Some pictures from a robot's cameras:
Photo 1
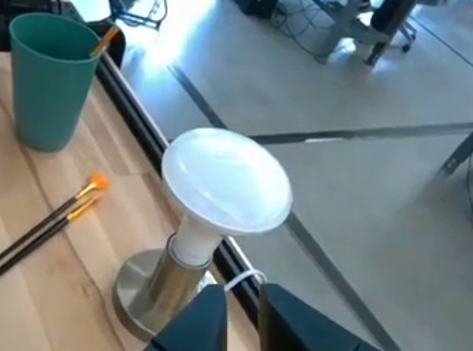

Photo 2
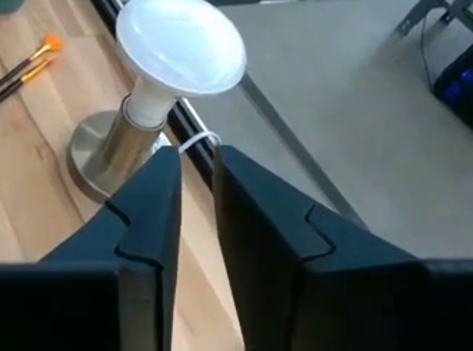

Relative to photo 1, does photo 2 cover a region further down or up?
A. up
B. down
B
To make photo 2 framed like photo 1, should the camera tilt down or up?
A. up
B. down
A
